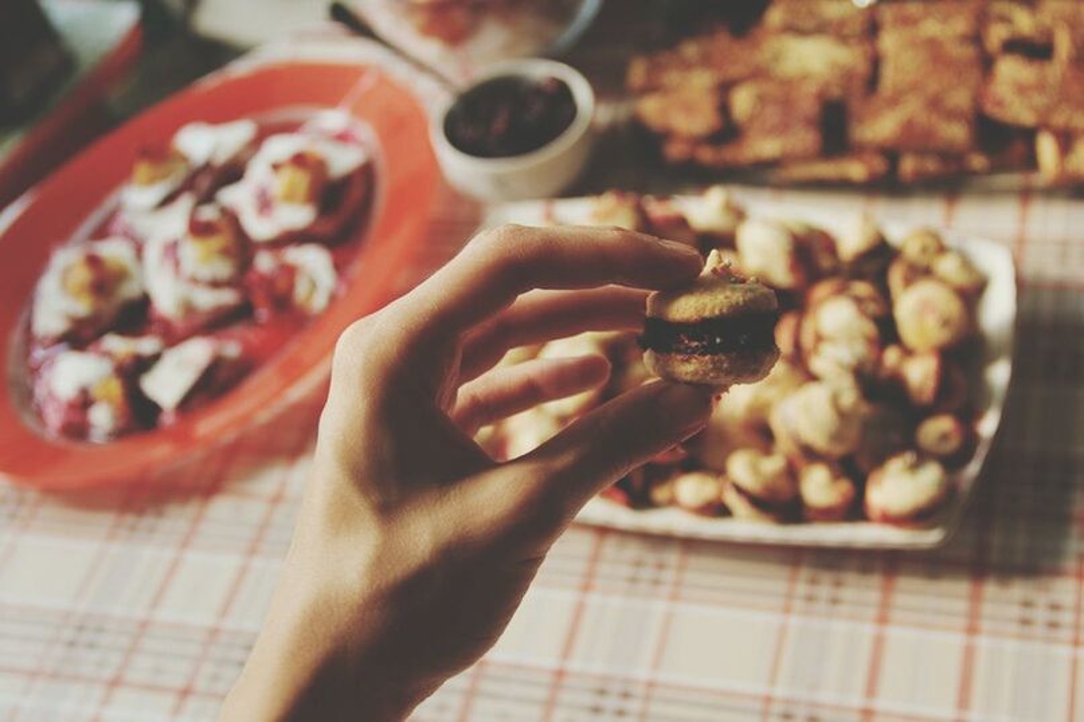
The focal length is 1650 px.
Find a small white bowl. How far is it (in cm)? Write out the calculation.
Location: (533, 163)
Endpoints: (454, 185), (594, 98)
Size in pixels = √((594 - 454)² + (185 - 98)²) = 165 px
Physical size ≈ 8.2 cm
Depth = focal length × physical size / size in pixels = 1650 × 8.2 / 165 = 82.0 cm
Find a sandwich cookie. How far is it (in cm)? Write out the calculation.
Location: (712, 329)
Endpoints: (641, 345), (778, 314)
Size in pixels = √((778 - 641)² + (345 - 314)²) = 140 px
Physical size ≈ 4.5 cm
Depth = focal length × physical size / size in pixels = 1650 × 4.5 / 140 = 53.0 cm
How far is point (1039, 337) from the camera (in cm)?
71.9
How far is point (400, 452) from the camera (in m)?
0.520
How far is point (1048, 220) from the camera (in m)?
0.755
